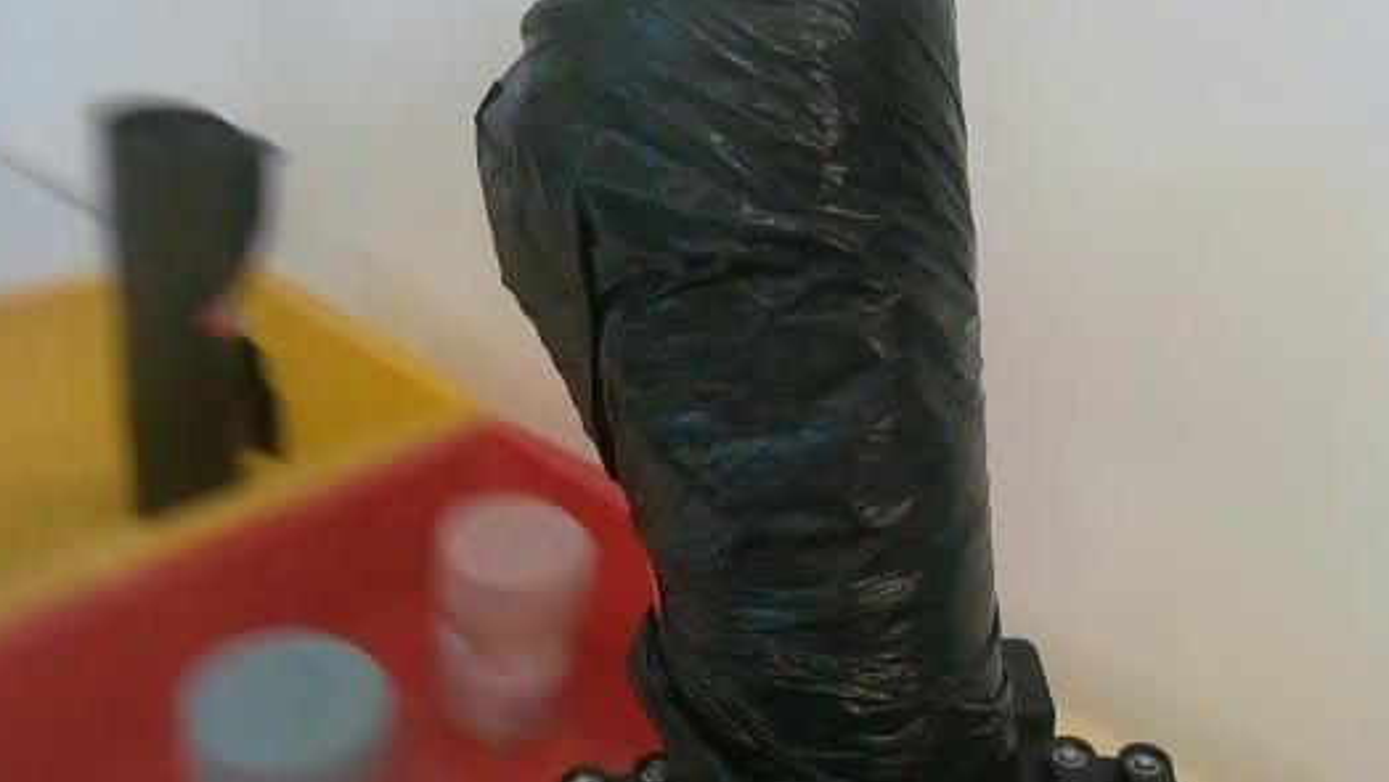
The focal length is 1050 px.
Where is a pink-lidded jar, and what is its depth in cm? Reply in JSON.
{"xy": [512, 576], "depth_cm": 33.2}
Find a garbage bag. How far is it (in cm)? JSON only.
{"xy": [724, 186], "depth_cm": 10.0}
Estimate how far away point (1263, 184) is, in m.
0.304
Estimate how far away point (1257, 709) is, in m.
0.370
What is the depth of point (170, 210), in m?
0.348
